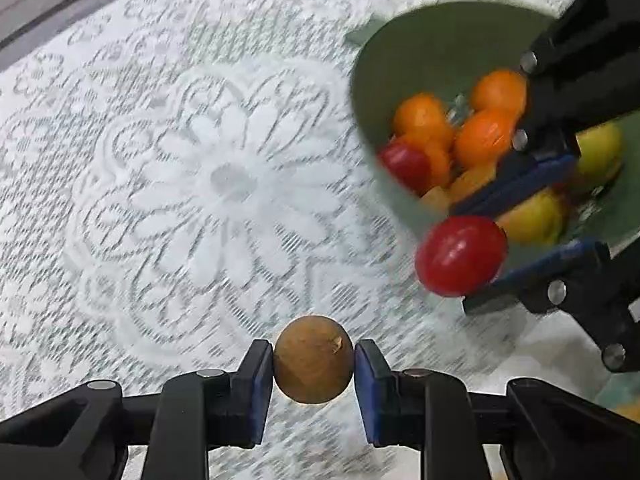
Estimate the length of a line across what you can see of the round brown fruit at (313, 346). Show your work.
Actual size ≈ 2.8 cm
Opposite edges: (313, 315), (313, 404)
Size in the image = 404 - 315 = 89 px
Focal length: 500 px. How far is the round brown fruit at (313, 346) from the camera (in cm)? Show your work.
Distance = focal length · actual size / size in the image = 500 · 2.8 / 89 = 15.7 cm
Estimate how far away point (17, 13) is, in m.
1.253
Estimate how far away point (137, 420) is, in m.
0.098
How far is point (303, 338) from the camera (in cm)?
15.1
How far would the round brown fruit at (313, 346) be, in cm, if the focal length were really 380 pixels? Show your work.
Distance = focal length · actual size / size in the image = 380 · 2.8 / 89 = 12.0 cm
